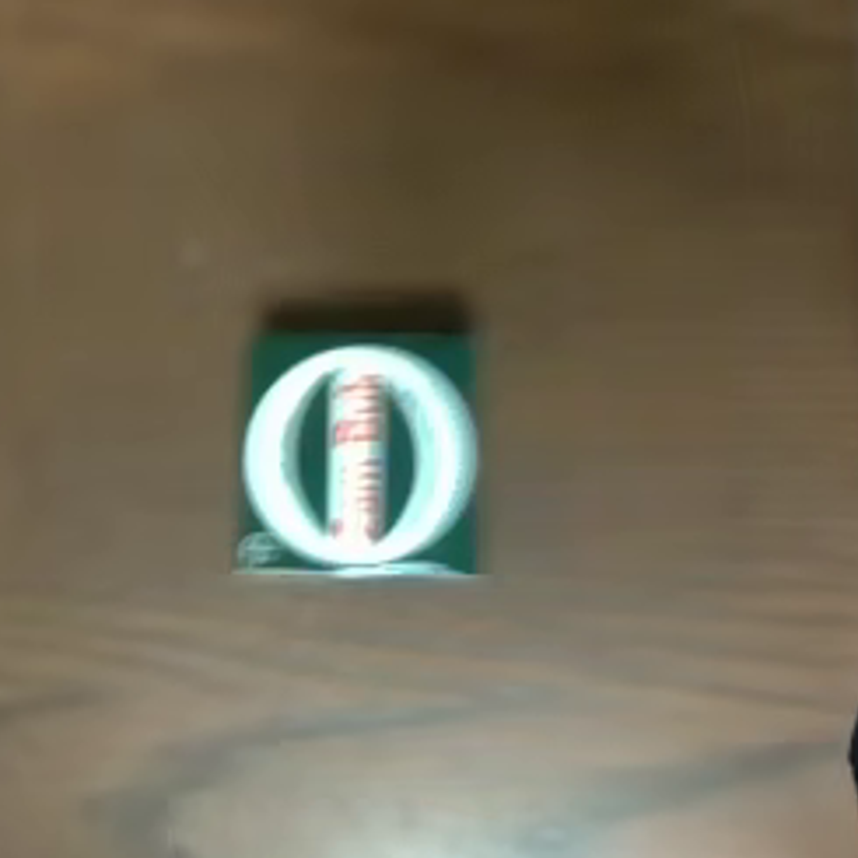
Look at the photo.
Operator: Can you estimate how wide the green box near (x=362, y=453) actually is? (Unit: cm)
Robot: 6.0 cm
